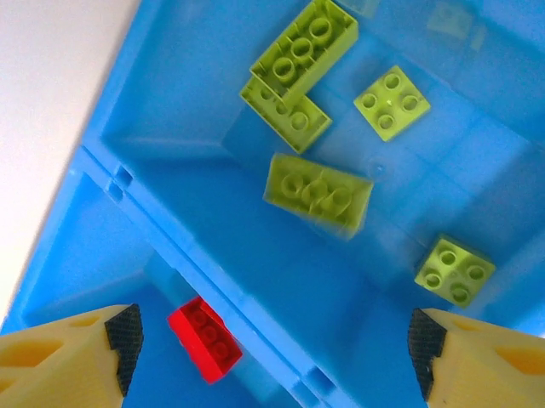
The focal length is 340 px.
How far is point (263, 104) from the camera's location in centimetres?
23.2

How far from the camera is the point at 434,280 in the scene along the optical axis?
7.81 inches

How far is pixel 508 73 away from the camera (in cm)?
18.3

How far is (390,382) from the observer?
0.153 m

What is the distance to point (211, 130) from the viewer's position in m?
0.244

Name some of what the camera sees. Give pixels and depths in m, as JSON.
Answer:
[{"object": "red brick", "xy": [204, 338], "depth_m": 0.271}]

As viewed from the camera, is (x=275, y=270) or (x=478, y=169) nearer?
(x=275, y=270)

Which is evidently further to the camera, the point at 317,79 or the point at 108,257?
the point at 108,257

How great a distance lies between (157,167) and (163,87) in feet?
0.142

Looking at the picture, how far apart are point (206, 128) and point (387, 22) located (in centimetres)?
13.5

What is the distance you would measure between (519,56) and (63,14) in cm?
28.0

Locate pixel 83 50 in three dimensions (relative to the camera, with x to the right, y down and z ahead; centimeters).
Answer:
(-13.9, -11.4, 24.7)

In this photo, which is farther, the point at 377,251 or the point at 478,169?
the point at 377,251

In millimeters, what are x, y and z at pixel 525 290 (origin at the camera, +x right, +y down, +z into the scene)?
(133, 45, 173)

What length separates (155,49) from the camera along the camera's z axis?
16.1 centimetres

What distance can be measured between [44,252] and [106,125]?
97mm

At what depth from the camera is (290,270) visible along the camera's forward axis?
0.601 ft

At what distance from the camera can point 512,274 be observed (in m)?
0.195
